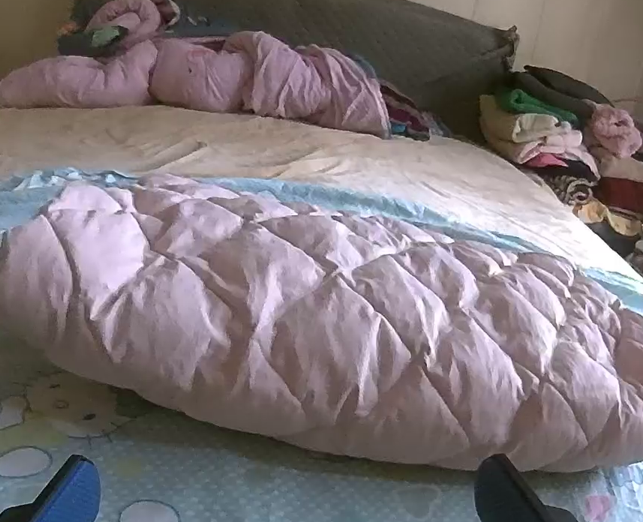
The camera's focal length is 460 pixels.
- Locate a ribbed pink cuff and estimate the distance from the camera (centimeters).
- not found
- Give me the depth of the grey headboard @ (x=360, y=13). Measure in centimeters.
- approx. 192.5 centimetres
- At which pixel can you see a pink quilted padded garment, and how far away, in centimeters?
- (x=344, y=320), 25.5 centimetres
